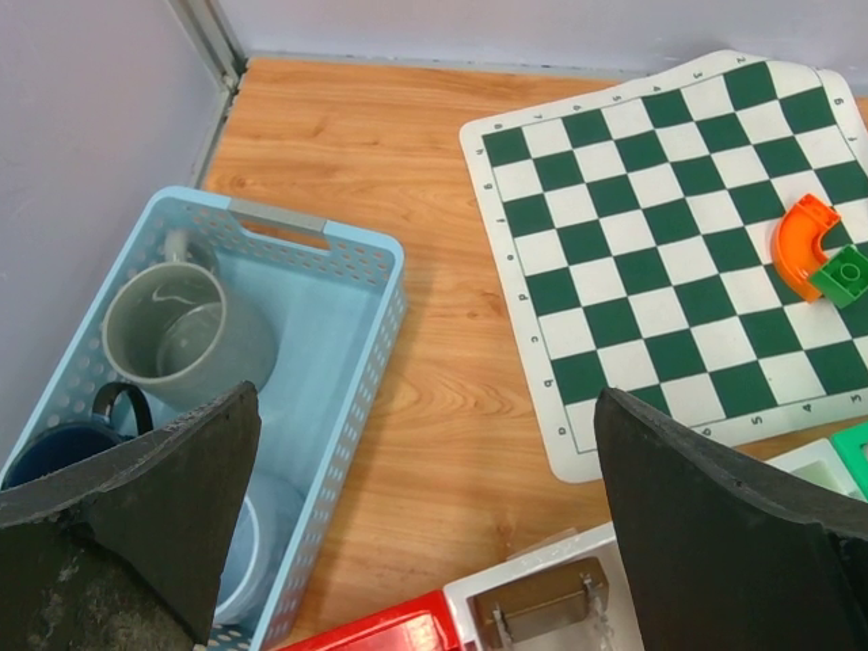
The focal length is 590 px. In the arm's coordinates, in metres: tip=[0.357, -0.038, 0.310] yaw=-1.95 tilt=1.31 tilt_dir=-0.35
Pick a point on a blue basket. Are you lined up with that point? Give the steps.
Blue basket: at (327, 294)
Going straight down, the gripper lands at: (475, 522)
Gap right in the image ≈ -0.118 m
Gap up in the image ≈ 0.181 m
Image right, in the arm's axes = (cos(yaw), sin(yaw)) = (cos(-1.95), sin(-1.95)) = (-0.370, -0.929)
Image up, in the arm's axes = (-sin(yaw), cos(yaw)) = (0.929, -0.370)
Move = gap right × image right + gap up × image up = -0.118 × (-0.370, -0.929) + 0.181 × (0.929, -0.370) = (0.212, 0.043) m
Goal = tip + move = (0.357, -0.038) + (0.212, 0.043) = (0.569, 0.005) m
Distance to move = √(0.212² + 0.043²) = 0.216 m
Lined up (within 0.02 m)? 0.216 ≥ 0.02, so no
